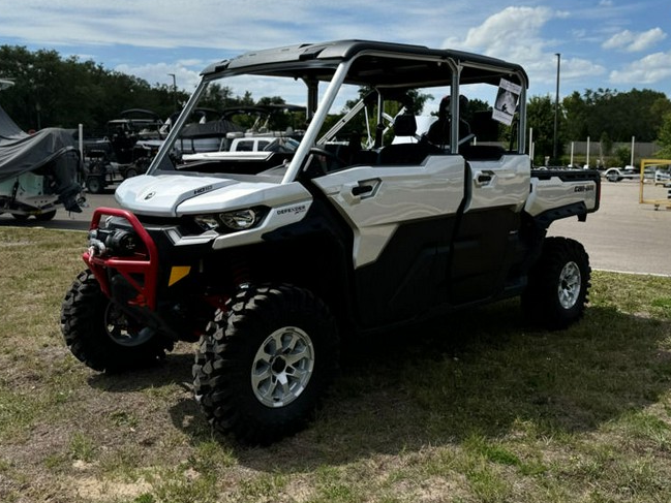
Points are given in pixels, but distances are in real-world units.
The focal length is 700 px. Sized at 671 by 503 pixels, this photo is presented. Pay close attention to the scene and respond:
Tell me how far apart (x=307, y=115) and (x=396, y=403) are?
2171 millimetres

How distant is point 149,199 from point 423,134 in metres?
2.21

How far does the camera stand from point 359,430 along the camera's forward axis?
13.5 feet

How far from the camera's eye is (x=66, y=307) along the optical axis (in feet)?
16.0

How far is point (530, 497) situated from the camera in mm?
3329

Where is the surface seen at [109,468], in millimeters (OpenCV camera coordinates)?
(-1162, 1116, 3741)

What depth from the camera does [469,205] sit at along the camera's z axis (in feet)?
16.1

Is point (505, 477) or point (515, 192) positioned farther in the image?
point (515, 192)

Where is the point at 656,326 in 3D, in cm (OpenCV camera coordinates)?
(295, 69, 626)

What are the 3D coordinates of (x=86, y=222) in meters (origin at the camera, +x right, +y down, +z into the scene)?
(-5.36, -0.64, 15.44)

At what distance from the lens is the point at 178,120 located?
5216mm

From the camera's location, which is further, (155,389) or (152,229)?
(155,389)

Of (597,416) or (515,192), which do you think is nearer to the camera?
(597,416)

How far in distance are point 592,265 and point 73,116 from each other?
62.1m

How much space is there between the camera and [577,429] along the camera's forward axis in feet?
13.3

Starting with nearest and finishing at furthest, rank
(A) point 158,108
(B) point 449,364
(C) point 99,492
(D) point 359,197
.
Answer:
(C) point 99,492, (D) point 359,197, (B) point 449,364, (A) point 158,108

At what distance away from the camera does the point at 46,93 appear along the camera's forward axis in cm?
6418

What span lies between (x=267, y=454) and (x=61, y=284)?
511 cm

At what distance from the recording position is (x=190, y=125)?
519 centimetres

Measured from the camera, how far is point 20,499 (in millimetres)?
3446

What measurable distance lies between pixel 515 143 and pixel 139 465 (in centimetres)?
369

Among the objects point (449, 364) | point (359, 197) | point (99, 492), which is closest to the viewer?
point (99, 492)

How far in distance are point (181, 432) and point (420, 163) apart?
2.25 meters
